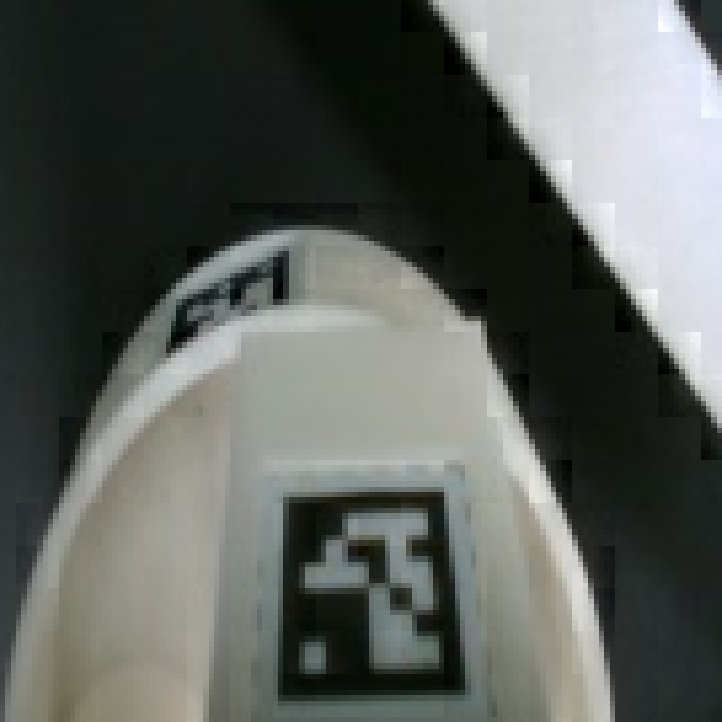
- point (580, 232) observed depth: 0.157 metres
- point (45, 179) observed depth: 0.148 metres
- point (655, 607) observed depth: 0.171 metres
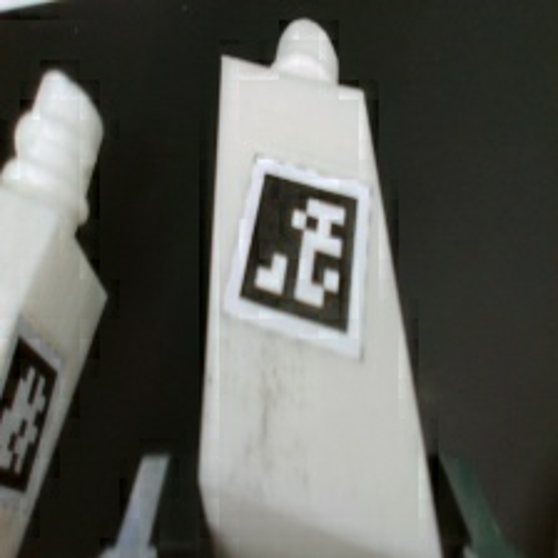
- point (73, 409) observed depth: 0.124 metres
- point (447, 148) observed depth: 0.182 metres
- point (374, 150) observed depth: 0.177 metres
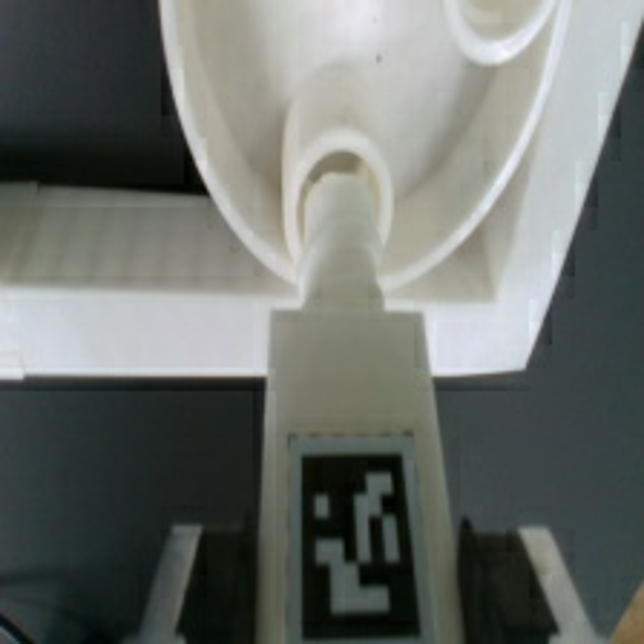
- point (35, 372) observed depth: 0.139 metres
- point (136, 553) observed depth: 0.232 metres
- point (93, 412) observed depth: 0.191 metres
